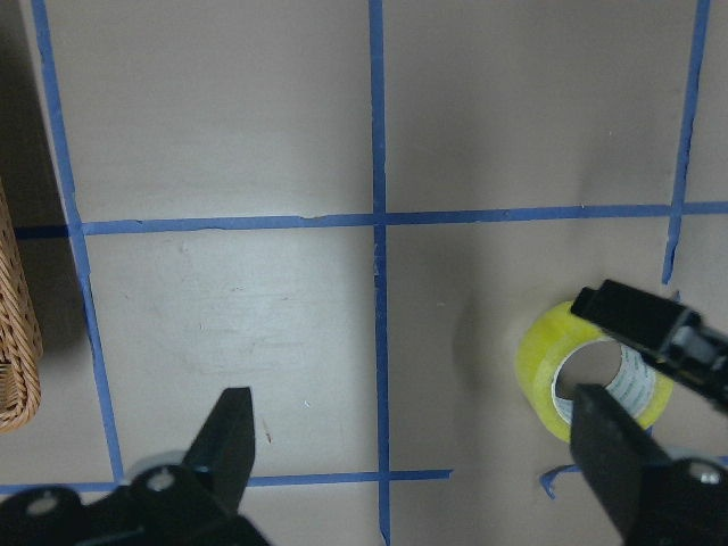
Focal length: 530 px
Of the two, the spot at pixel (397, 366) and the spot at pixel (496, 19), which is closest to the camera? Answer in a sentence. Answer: When the spot at pixel (397, 366) and the spot at pixel (496, 19) are compared by distance to the camera, the closer is the spot at pixel (496, 19).
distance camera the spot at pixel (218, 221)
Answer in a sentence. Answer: By my estimate, the spot at pixel (218, 221) is 419 millimetres from the camera.
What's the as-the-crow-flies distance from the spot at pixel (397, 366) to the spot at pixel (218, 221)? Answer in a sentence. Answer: The estimated distance from the spot at pixel (218, 221) to the spot at pixel (397, 366) is 192 millimetres.
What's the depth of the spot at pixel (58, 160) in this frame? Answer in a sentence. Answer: The photo places the spot at pixel (58, 160) at a depth of 403 millimetres.
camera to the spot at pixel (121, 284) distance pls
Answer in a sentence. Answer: The camera sees the spot at pixel (121, 284) at a depth of 431 millimetres.
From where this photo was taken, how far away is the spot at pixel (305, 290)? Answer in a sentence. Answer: By my estimate, the spot at pixel (305, 290) is 438 millimetres from the camera.
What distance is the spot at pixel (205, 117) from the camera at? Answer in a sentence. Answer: The camera depth at the spot at pixel (205, 117) is 398 millimetres.
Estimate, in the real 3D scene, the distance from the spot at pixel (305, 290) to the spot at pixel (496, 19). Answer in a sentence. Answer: The 3D distance between the spot at pixel (305, 290) and the spot at pixel (496, 19) comes to 252 millimetres.
